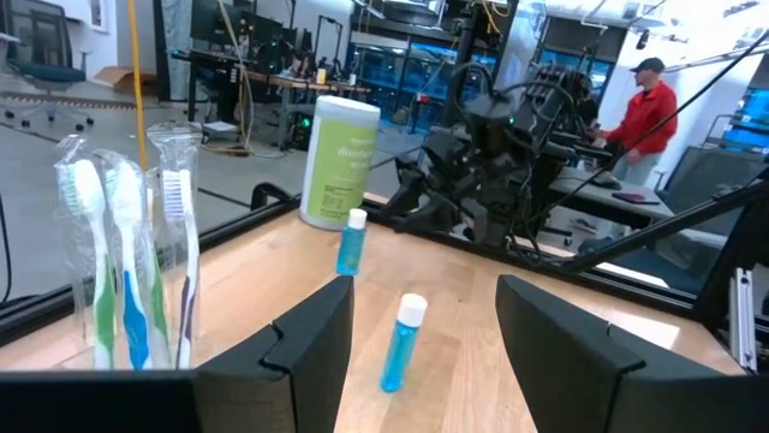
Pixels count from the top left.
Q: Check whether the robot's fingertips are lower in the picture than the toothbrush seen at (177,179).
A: yes
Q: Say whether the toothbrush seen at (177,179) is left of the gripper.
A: yes
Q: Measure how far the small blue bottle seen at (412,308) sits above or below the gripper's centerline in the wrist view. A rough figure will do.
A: 13 cm down
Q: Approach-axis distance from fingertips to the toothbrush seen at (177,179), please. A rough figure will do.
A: about 13 cm
